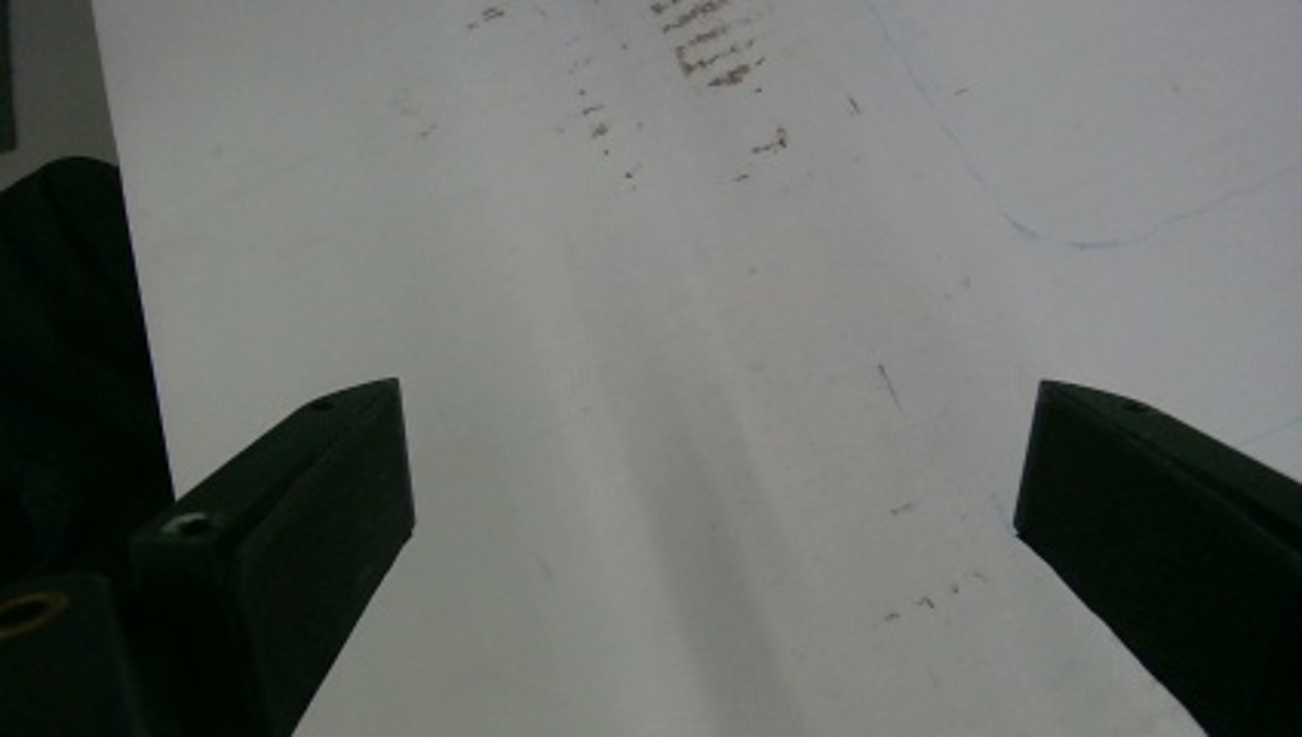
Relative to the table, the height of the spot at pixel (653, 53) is 0 millimeters.
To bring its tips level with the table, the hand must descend 106 millimeters.
